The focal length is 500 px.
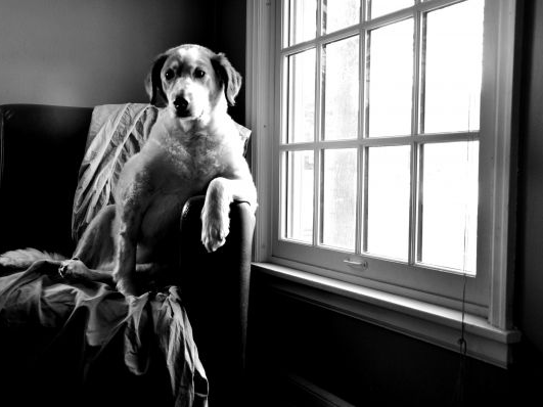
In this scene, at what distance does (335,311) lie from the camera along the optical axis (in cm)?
185

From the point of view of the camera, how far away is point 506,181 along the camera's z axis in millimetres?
1273

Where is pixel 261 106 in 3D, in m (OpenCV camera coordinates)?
(-0.05, -0.44, 2.29)

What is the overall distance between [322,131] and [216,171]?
554mm

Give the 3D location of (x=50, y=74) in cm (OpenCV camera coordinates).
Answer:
(-110, -64, 248)

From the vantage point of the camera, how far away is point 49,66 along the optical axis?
2473mm

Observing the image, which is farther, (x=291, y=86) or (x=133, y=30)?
(x=133, y=30)

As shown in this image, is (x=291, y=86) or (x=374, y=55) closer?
(x=374, y=55)

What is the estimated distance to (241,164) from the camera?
1.73 m

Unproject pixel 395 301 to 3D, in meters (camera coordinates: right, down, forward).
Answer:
(0.39, 0.31, 1.57)

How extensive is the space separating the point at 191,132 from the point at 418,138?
754mm

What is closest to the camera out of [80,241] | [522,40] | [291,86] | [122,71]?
[522,40]

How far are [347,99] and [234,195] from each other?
25.7 inches

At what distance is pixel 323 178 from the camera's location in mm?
2031

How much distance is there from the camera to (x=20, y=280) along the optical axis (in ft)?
4.81

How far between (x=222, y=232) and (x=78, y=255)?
670 mm

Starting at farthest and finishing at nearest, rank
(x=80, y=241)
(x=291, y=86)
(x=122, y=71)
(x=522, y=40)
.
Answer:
(x=122, y=71) → (x=291, y=86) → (x=80, y=241) → (x=522, y=40)

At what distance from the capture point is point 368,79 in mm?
1807

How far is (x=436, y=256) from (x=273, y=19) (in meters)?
1.32

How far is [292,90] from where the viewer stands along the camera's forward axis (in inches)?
87.8

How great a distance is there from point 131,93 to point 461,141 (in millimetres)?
1840

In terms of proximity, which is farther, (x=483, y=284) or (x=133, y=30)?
(x=133, y=30)

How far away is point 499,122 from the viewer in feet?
4.19
